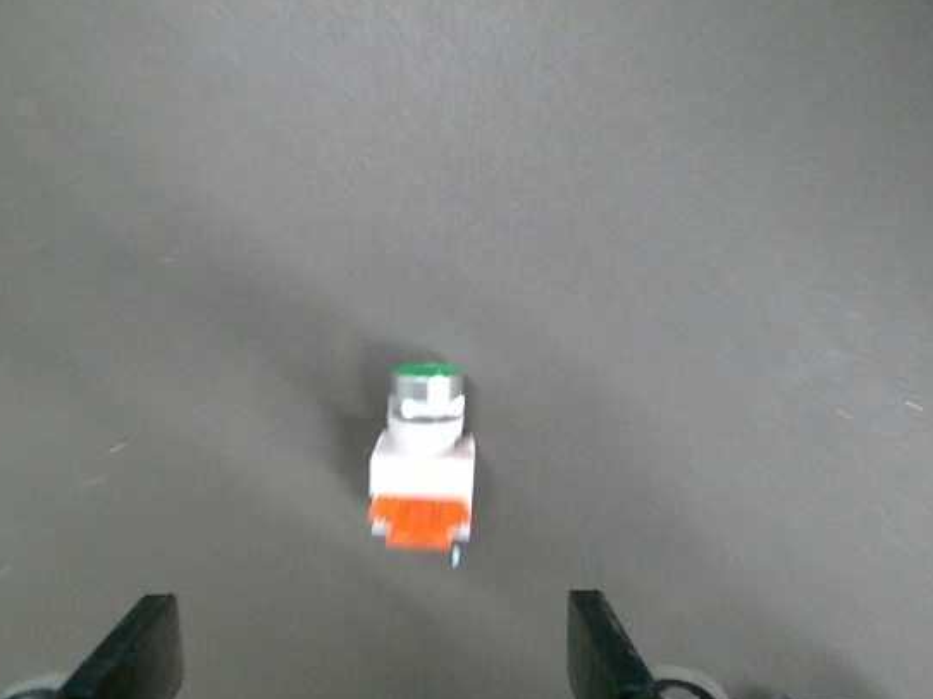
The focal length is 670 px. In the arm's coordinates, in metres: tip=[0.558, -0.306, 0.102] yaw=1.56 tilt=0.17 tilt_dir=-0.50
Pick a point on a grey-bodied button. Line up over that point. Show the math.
Grey-bodied button: at (426, 463)
Where the gripper would land: (406, 505)
Offset right in the picture ≈ 0.007 m
Offset up in the picture ≈ 0.016 m
Picture right, in the arm's axes = (cos(yaw), sin(yaw)) = (cos(1.56), sin(1.56)) = (0.011, 1.000)
Picture up, in the arm's axes = (-sin(yaw), cos(yaw)) = (-1.000, 0.011)
Move = offset right × picture right + offset up × picture up = 0.007 × (0.011, 1.000) + 0.016 × (-1.000, 0.011) = (-0.016, 0.007) m
Target = tip + move = (0.558, -0.306) + (-0.016, 0.007) = (0.542, -0.299) m
Length of the move = √((-0.016)² + 0.007²) = 0.017 m
Lined up already (within 0.02 m)? 0.017 < 0.02, so yes
